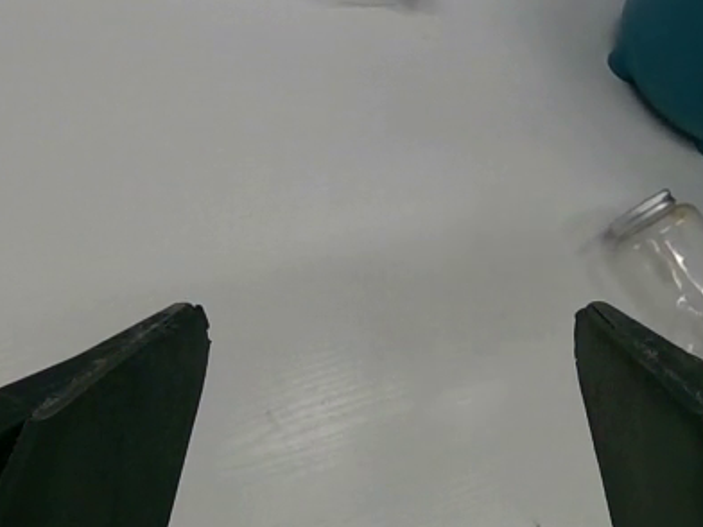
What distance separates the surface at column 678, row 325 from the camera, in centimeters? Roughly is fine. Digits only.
52
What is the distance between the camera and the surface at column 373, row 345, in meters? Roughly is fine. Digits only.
0.44
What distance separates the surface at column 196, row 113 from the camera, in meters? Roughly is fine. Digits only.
0.47
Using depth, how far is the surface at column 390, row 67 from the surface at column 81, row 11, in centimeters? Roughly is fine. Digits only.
22
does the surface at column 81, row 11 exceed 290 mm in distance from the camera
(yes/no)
Yes.
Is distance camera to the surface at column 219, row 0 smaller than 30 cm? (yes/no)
No.
